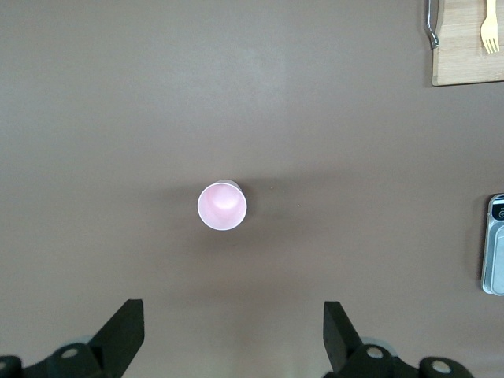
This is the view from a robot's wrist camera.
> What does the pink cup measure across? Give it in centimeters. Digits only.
8.3
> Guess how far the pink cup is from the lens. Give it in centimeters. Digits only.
54.5
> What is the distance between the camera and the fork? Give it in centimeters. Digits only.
49.7
